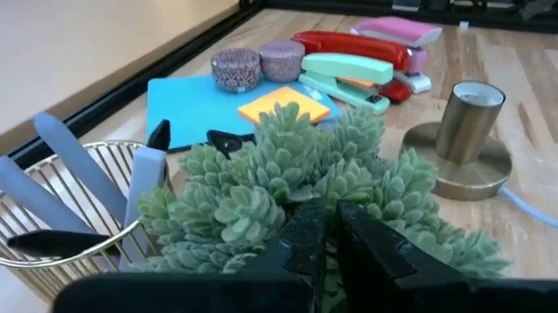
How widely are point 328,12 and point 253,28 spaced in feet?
0.574

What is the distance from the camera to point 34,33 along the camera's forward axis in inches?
24.96

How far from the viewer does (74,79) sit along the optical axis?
0.461 meters

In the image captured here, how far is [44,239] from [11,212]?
3.2 cm

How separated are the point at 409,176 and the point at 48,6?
3.218 feet

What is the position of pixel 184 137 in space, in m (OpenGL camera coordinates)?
(-0.098, 0.020, -0.335)

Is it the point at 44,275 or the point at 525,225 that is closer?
the point at 44,275

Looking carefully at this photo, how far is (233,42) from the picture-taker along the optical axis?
0.559 m

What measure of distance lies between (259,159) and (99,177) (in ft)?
0.278

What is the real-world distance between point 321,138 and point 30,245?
5.23 inches

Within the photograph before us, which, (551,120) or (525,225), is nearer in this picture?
(525,225)

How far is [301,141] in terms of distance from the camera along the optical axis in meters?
0.123

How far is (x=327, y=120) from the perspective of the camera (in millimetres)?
350

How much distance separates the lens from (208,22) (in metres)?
0.650

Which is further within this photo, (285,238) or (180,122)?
(180,122)

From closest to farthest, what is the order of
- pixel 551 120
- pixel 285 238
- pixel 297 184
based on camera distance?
pixel 285 238, pixel 297 184, pixel 551 120

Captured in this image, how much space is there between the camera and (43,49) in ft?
1.850

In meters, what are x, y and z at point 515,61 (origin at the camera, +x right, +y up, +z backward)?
(0.360, 0.146, -0.465)

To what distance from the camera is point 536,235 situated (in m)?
0.226

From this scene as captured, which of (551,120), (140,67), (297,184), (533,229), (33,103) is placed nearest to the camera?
(297,184)

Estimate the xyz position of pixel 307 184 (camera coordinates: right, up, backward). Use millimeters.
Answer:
(11, -11, -124)

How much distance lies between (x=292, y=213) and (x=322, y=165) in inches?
0.94

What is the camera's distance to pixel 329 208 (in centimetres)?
10.8
